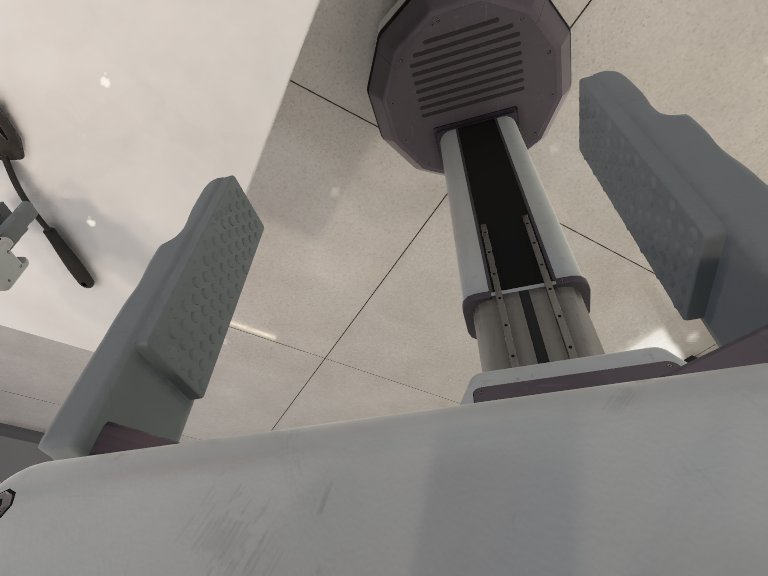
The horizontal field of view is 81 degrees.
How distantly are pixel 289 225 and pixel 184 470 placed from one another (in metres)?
1.798

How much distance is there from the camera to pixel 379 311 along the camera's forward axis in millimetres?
2130

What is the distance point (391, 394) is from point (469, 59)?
1907 millimetres

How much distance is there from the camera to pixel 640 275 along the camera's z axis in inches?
76.40

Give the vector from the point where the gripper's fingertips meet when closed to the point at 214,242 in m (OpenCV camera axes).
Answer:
(-0.053, 0.026, -0.015)

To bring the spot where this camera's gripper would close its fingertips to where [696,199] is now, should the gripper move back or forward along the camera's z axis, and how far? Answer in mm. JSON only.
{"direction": "back", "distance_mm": 63}

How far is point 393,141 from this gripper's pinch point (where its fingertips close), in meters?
1.209

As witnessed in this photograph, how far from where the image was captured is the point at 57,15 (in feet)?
1.607

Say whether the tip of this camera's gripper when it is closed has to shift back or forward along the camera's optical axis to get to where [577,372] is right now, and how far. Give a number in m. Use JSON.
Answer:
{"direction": "forward", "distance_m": 0.285}

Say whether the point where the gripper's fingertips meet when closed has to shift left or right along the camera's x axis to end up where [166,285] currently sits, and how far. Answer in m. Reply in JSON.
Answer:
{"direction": "left", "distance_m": 0.058}

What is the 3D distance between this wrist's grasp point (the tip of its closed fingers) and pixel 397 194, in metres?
1.578

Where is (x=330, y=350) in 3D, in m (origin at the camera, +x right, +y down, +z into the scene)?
(-0.277, 0.324, 2.343)

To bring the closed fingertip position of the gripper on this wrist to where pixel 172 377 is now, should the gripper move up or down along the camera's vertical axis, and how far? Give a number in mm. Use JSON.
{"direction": "down", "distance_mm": 59}

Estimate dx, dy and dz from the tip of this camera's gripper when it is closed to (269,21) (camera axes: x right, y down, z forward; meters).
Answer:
(-0.129, -0.249, 0.349)

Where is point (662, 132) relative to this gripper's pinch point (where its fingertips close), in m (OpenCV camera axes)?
(0.052, 0.007, -0.048)

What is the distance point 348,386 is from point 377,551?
2.587 metres

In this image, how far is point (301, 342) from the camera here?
2301 millimetres

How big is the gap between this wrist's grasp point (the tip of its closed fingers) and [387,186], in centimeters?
156.0

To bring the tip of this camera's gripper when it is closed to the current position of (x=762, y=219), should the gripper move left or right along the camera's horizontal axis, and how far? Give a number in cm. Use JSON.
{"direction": "right", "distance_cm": 5.3}

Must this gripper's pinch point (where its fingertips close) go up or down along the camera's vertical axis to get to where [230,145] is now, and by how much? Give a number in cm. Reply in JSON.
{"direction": "up", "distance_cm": 14.7}
